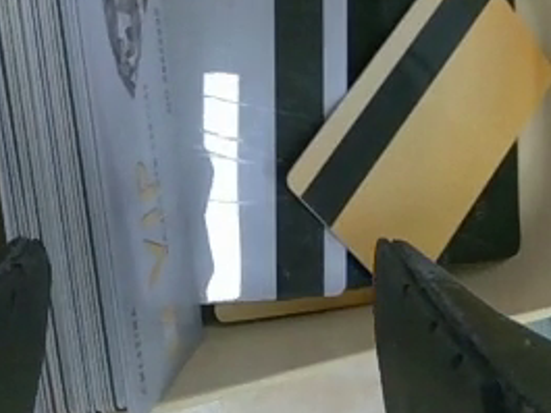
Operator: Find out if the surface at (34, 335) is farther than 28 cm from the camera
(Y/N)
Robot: N
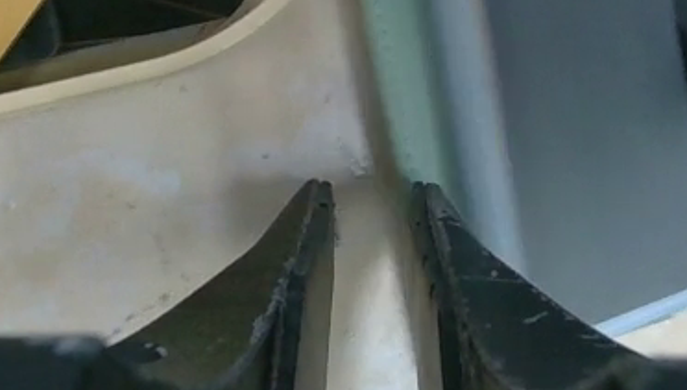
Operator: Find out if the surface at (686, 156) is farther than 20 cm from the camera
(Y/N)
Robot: N
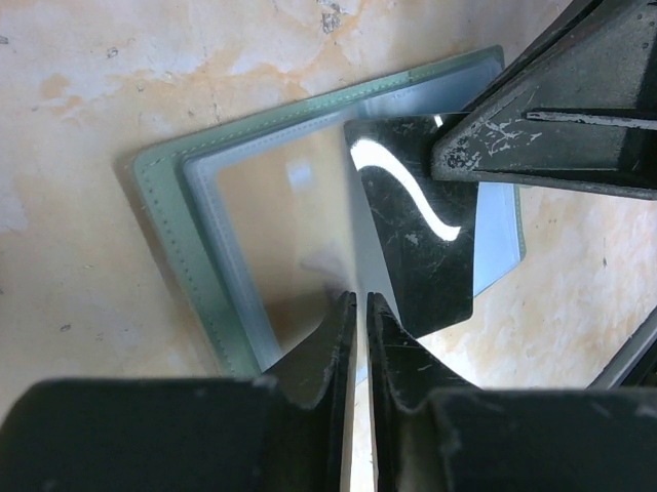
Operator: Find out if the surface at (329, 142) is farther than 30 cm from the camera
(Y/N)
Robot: N
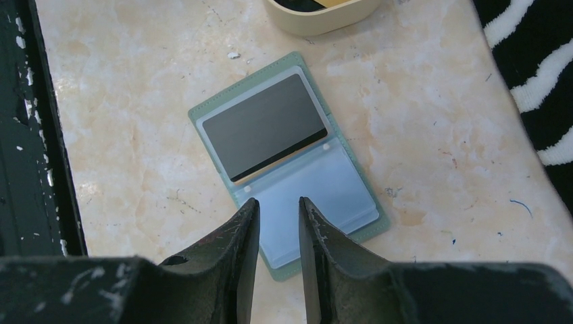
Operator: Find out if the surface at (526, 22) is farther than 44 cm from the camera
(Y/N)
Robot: N
